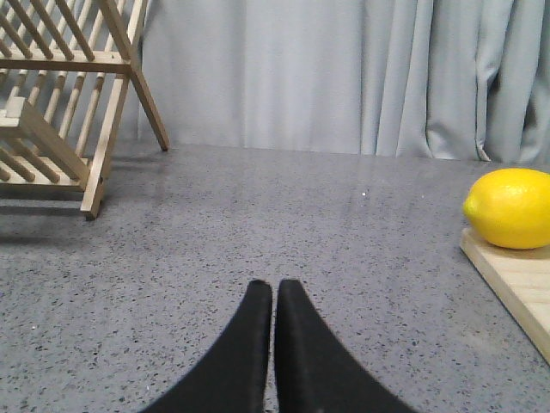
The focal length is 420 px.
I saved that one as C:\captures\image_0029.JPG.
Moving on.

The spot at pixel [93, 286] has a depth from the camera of 0.307 m.
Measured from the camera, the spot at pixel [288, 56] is 0.675 m away.
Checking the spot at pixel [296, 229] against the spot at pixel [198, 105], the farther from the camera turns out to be the spot at pixel [198, 105].
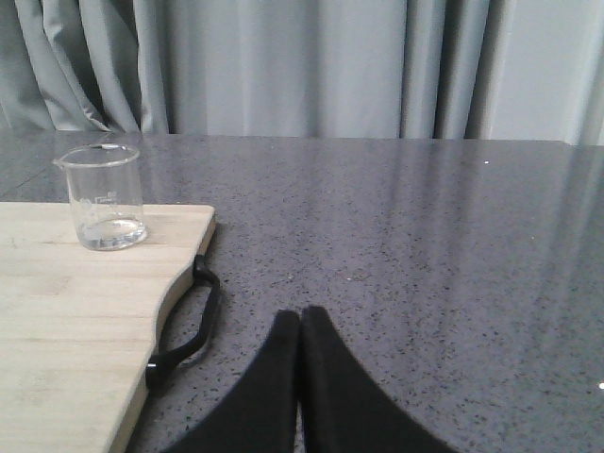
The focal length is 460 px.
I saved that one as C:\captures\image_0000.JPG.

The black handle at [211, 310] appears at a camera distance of 0.260 m.
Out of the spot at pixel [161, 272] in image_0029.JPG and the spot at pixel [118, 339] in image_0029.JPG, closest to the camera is the spot at pixel [118, 339] in image_0029.JPG.
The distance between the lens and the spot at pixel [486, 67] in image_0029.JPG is 0.620 m.
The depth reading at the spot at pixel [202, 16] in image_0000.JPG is 0.647 m.
